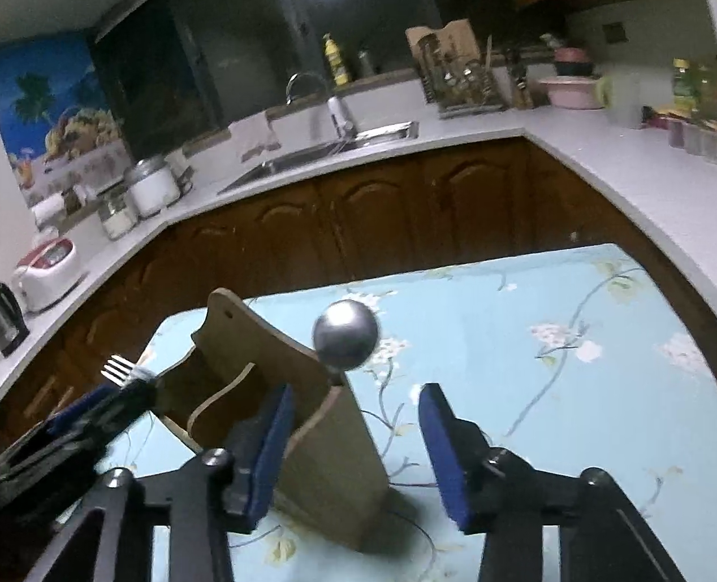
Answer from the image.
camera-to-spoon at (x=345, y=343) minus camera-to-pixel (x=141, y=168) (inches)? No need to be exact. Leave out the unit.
-51

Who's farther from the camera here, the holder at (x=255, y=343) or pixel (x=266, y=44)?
pixel (x=266, y=44)

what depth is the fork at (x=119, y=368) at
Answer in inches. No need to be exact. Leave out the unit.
8

